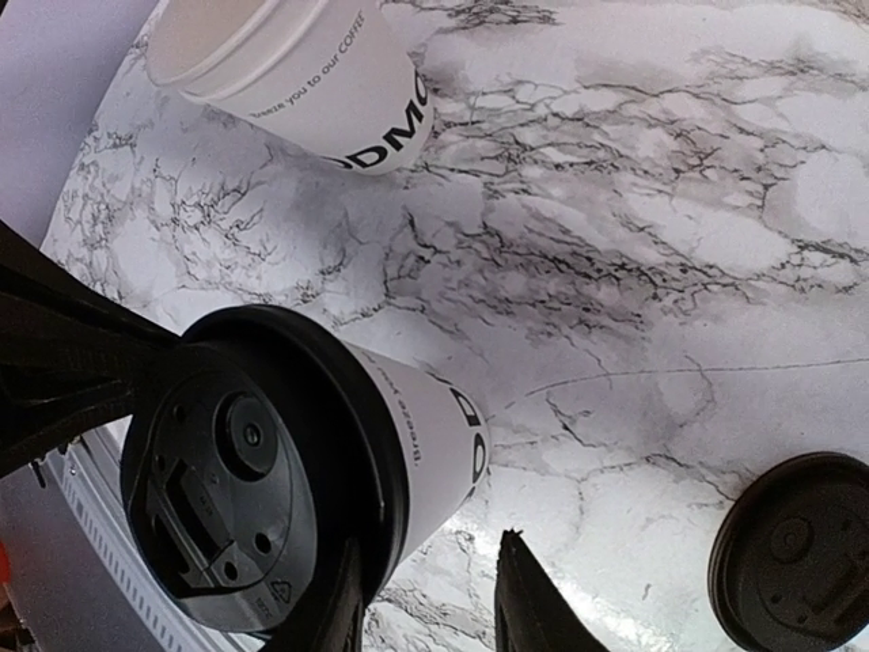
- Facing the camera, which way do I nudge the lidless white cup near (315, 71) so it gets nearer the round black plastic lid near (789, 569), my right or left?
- Left.
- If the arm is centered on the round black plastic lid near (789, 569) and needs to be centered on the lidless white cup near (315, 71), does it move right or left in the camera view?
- Left.
